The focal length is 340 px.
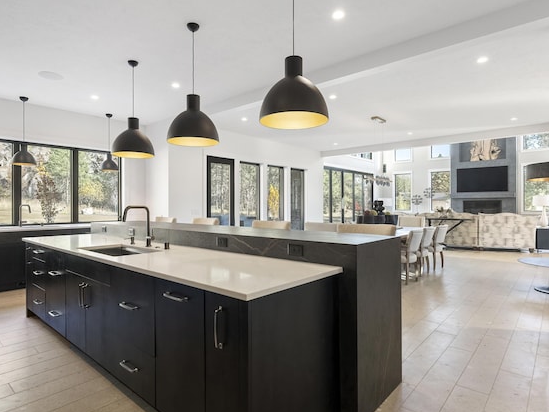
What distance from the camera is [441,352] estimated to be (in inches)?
113

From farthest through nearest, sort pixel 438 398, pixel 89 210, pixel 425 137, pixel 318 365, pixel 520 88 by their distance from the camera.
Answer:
pixel 425 137 → pixel 89 210 → pixel 520 88 → pixel 438 398 → pixel 318 365

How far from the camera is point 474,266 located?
684 cm

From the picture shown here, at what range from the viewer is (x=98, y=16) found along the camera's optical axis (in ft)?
9.66

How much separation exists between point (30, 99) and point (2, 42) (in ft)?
6.94

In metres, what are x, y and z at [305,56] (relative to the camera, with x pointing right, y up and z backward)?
(0.35, 1.70, -3.82)

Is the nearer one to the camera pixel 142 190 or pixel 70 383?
pixel 70 383

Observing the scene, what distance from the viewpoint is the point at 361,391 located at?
193cm

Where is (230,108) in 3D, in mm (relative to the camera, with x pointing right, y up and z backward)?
(-713, 1566, -5360)

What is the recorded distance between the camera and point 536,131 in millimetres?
7429

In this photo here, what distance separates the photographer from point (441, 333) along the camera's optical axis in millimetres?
3278

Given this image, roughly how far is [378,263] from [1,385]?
2.67 metres

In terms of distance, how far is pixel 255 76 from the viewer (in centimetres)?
444

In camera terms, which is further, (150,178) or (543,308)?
(150,178)

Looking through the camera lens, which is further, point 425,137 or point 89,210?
point 425,137

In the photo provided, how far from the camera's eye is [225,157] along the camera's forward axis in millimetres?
7532

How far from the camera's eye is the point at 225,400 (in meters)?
1.51

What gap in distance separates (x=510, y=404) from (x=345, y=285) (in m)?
1.31

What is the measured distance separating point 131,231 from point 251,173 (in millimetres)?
5228

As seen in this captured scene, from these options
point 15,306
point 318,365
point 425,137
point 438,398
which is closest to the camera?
point 318,365

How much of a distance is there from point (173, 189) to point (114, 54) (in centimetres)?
309

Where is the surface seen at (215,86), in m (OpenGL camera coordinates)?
(-0.86, 1.73, -4.81)

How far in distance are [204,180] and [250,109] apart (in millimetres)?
1967
